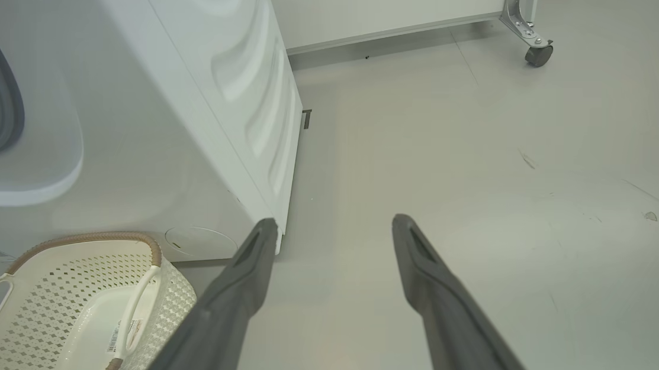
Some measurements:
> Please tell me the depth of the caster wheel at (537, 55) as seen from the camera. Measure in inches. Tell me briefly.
The depth is 28 inches.
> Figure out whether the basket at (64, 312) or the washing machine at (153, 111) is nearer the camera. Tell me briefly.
Closer: the washing machine
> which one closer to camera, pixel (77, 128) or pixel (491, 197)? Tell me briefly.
Pixel (77, 128), it seems.
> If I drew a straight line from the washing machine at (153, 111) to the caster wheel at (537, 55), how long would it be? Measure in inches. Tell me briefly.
34 inches or so.
